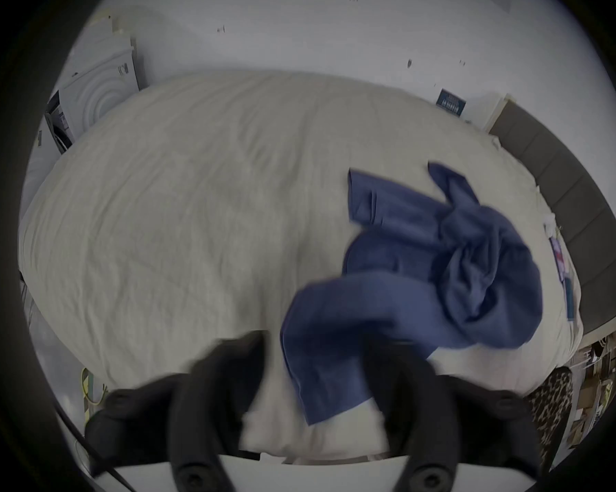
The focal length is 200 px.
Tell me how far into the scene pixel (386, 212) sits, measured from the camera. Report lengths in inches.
Roughly 8.6 in.
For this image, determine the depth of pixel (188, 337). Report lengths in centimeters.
Roughly 13.5 cm.
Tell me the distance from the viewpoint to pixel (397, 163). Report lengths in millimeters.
Roughly 283 mm from the viewpoint.
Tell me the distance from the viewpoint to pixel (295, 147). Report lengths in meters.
It's about 0.269 m away.
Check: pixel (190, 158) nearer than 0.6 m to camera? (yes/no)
Yes
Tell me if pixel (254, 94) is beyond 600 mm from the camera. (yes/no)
No
